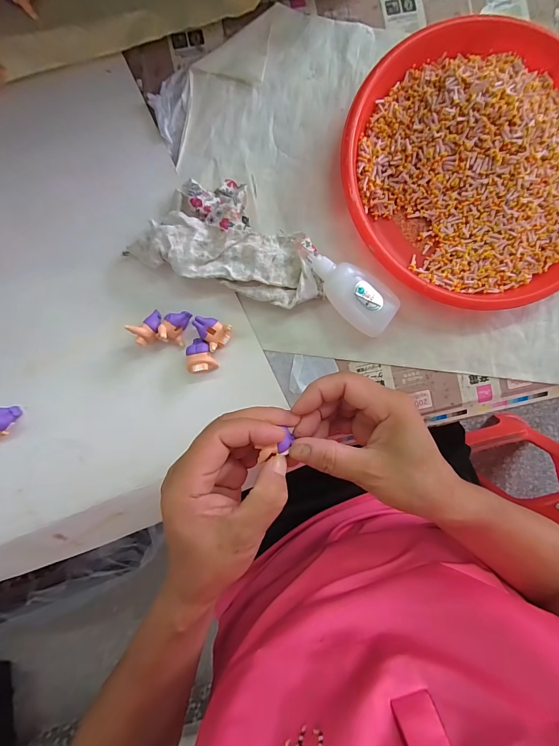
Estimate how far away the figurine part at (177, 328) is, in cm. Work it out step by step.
Opposite edges: (185, 311), (173, 343)
Physical size ≈ 2.9 cm
Size in the image = √((185 - 173)² + (343 - 311)²) = 34 px
Focal length ≈ 330 px
Depth = focal length × physical size / size in the image = 330 × 2.9 / 34 = 28.1 cm
